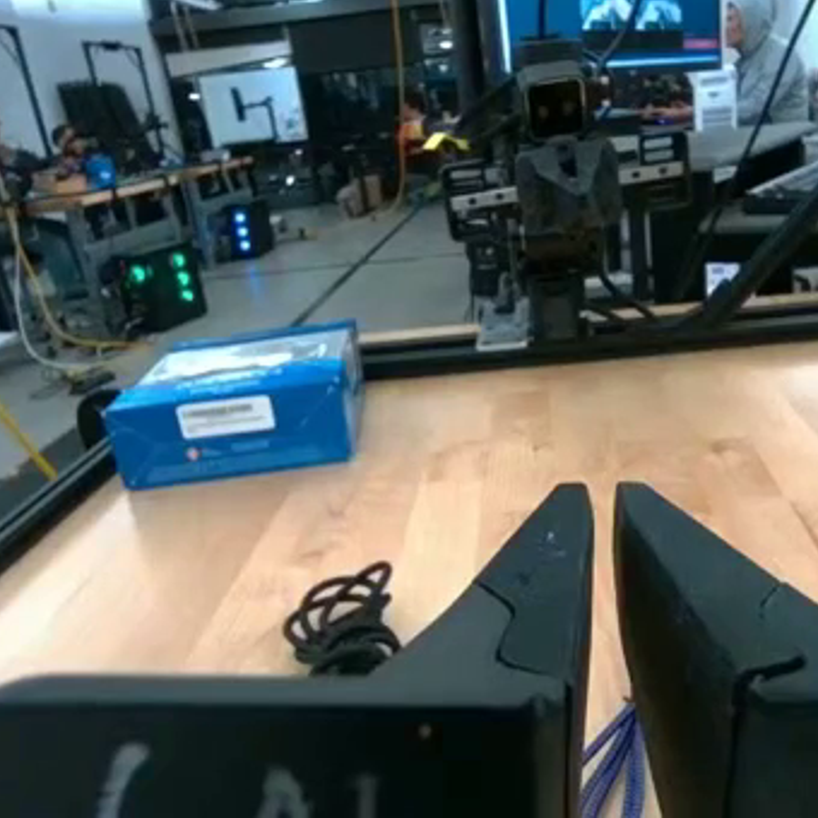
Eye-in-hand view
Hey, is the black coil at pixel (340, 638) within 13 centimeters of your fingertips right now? no
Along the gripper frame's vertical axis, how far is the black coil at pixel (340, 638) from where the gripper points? 16.2 centimeters down
